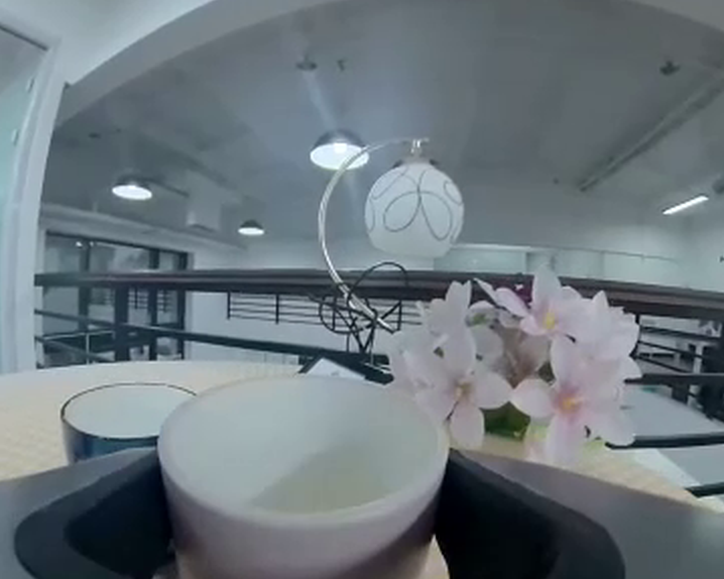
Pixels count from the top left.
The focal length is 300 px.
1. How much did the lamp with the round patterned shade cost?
The photo can't show what the lamp cost.
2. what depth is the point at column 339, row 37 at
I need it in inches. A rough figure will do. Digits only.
89
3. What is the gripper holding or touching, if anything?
A pale cup
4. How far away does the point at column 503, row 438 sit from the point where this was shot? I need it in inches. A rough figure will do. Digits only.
8
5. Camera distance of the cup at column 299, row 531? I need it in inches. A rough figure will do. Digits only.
2
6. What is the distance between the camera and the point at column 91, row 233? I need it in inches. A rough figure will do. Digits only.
140
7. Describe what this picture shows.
A pale cup sits between dark gripper jaws in front of a table with a dark blue cup, pink flowers and a curved lamp, with railings and hanging ceiling lights behind.
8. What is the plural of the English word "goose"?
Geese
